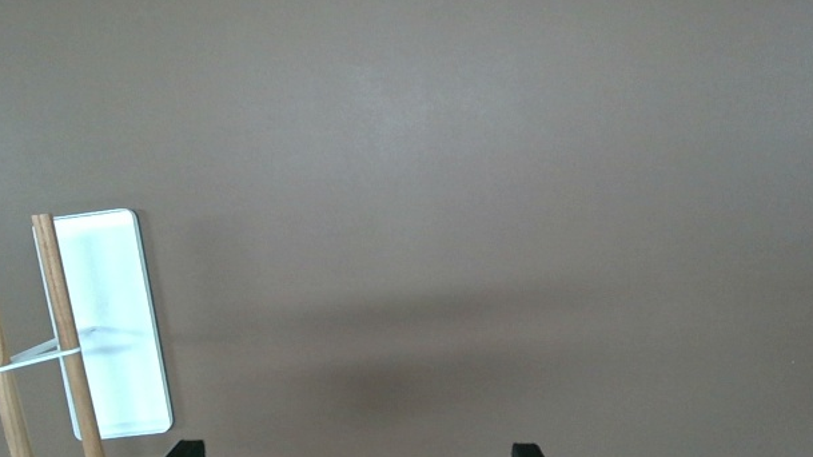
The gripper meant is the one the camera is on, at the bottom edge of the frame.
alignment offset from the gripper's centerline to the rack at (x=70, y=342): left: 0.262 meters, down: 0.035 meters
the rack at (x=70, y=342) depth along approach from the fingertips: 0.264 meters
